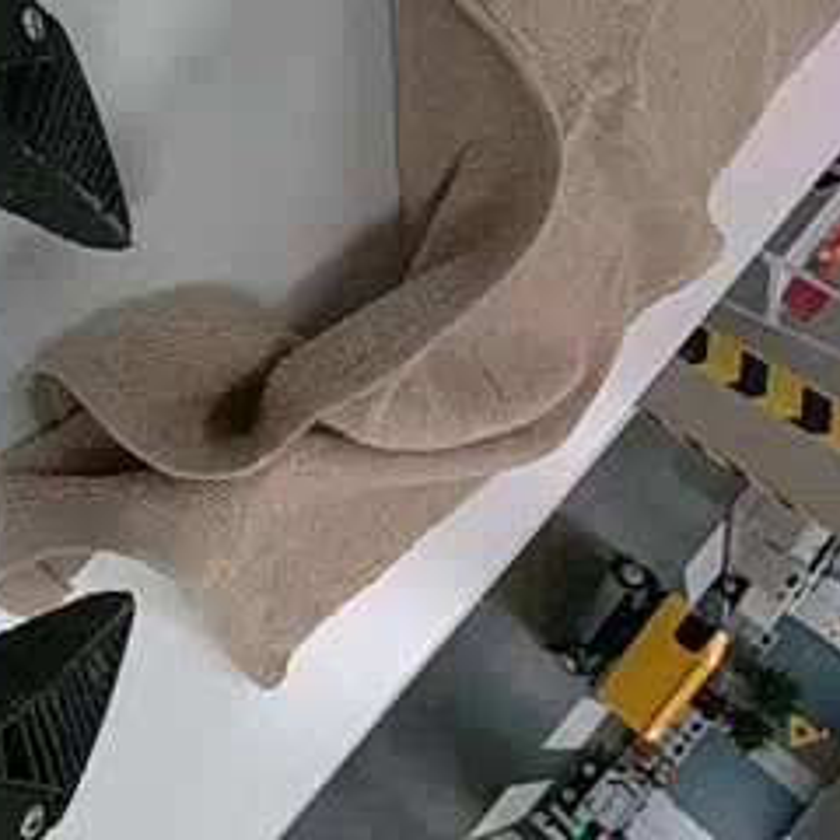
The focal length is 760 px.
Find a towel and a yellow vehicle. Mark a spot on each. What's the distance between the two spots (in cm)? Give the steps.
Towel: pixel (250, 453), depth ≈ 24.7 cm
Yellow vehicle: pixel (656, 677), depth ≈ 416.8 cm
Offset across the image ≈ 194.9 cm
Depth offset = 416.8 - 24.7 = 392.1 cm
Straight-line distance = √(offset across the image² + depth offset²) = √(194.9² + 392.1²) = 437.9 cm
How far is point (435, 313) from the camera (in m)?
0.242
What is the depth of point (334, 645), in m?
0.439
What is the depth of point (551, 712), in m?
5.606
